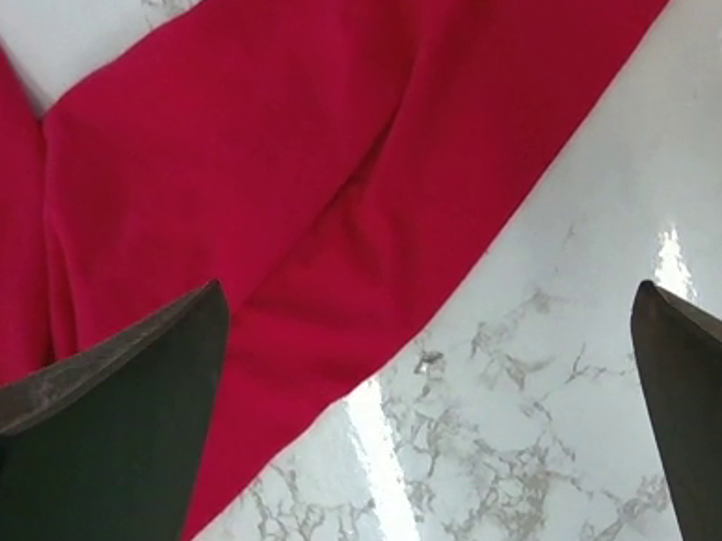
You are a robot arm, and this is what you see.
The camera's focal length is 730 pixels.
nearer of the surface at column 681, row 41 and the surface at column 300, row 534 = surface at column 681, row 41
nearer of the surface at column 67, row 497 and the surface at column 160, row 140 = surface at column 67, row 497
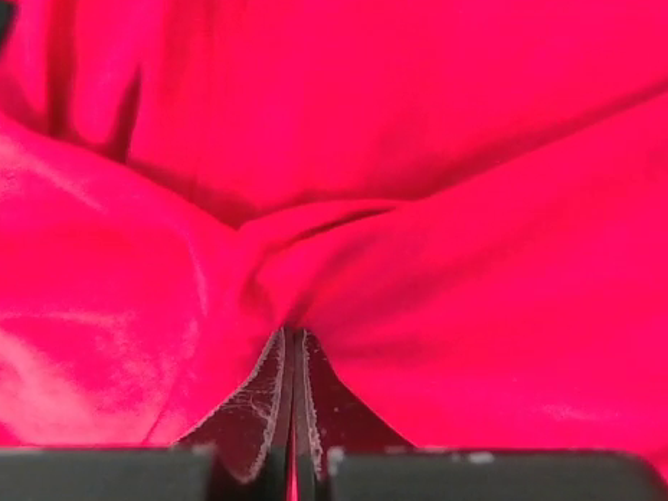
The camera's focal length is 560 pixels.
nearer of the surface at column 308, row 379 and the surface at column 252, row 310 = surface at column 308, row 379
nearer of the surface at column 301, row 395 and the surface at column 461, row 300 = surface at column 301, row 395
